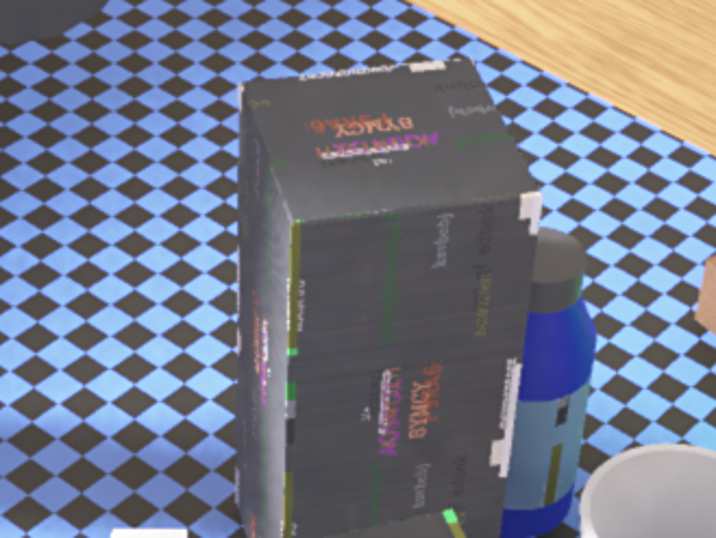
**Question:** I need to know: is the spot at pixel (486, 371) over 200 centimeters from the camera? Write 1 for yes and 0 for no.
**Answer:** 0

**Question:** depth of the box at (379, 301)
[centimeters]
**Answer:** 60.7 centimeters

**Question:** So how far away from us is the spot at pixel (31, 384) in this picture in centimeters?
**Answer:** 79.3 centimeters

